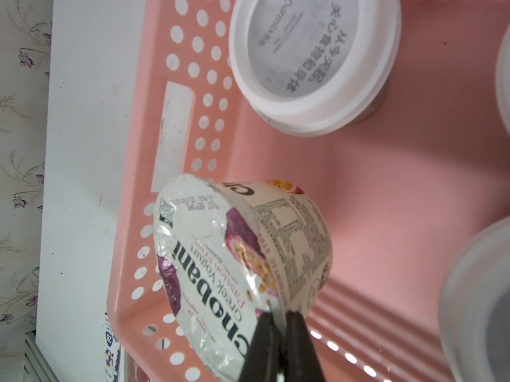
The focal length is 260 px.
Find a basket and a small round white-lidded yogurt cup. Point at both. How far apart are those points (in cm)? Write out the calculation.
Basket: at (411, 178), depth ≈ 15.2 cm
Small round white-lidded yogurt cup: at (315, 17), depth ≈ 10.5 cm
Gap in the image plane ≈ 8.7 cm
Depth gap = 15.2 - 10.5 = 4.7 cm
Distance = sqrt(gap in the image plane^2 + depth gap^2) = sqrt(8.7^2 + 4.7^2) = 9.9 cm
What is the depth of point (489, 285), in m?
0.074
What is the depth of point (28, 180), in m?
0.474
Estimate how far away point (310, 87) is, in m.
0.106
